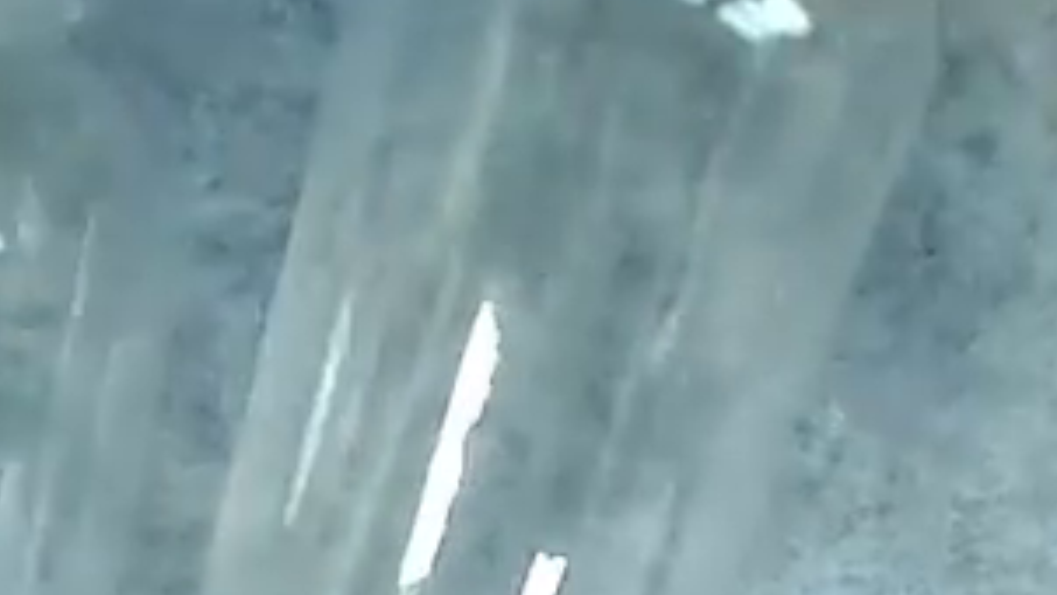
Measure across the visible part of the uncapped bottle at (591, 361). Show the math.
True size: about 4.9 cm
Edges: (284, 259), (788, 427)
Size in pixels = sqrt((788 - 284)^2 + (427 - 259)^2) = 531 px
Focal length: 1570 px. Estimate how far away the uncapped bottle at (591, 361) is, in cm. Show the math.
Depth = focal length * true size / size in pixels = 1570 * 4.9 / 531 = 14.5 cm
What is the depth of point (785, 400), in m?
0.15
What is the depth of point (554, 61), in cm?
13.7
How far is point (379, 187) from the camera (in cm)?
14.1
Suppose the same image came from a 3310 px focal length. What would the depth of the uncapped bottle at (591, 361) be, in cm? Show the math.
Depth = focal length * true size / size in pixels = 3310 * 4.9 / 531 = 30.5 cm
